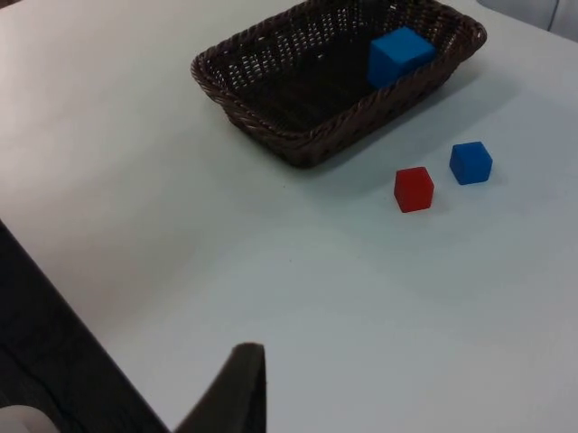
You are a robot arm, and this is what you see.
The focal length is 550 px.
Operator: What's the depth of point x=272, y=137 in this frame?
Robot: 20.8 inches.
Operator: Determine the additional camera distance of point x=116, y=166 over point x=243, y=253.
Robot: 3.5 inches.
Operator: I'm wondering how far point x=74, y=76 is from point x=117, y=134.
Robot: 5.7 inches.
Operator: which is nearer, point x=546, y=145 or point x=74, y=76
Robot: Point x=546, y=145.
